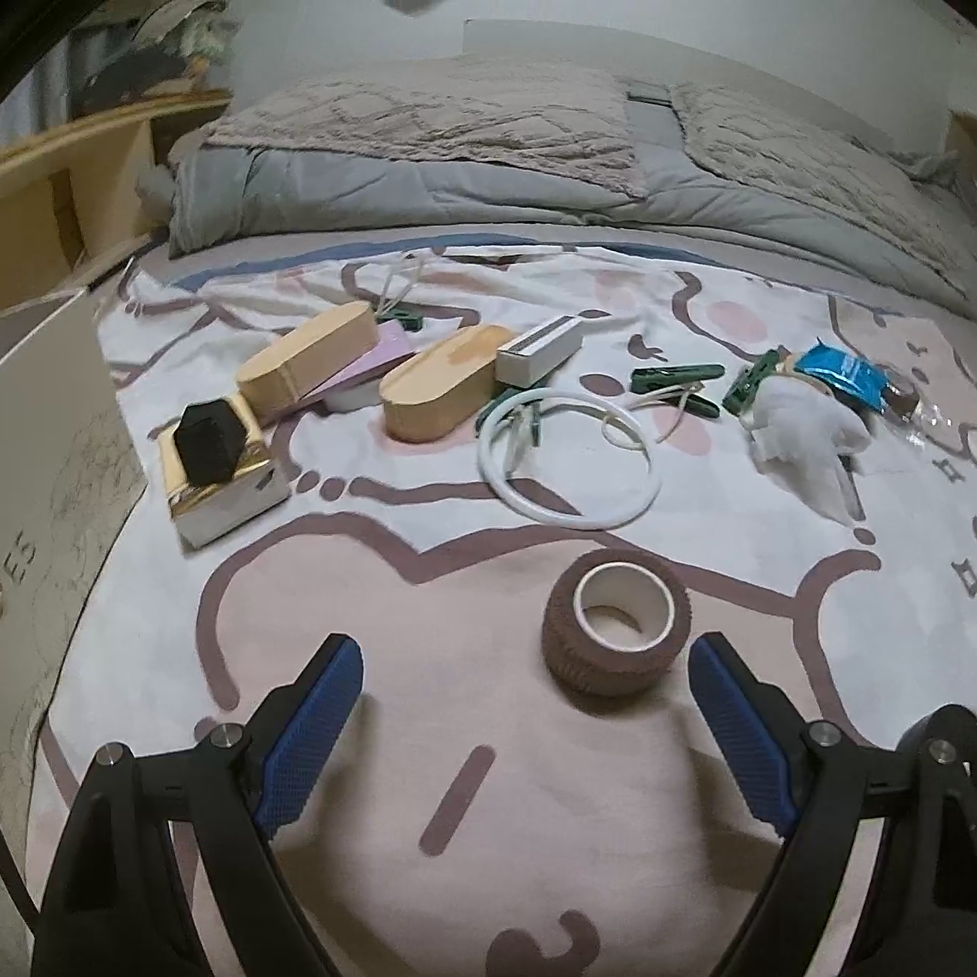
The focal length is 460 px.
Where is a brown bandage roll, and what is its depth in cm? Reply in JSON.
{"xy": [595, 652], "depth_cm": 11.7}
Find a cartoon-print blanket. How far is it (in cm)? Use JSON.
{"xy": [603, 846], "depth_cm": 9.9}
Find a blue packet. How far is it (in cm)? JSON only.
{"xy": [837, 367], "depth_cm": 24.3}
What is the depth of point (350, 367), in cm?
22.9
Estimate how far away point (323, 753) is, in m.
0.09
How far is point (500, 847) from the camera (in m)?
0.10
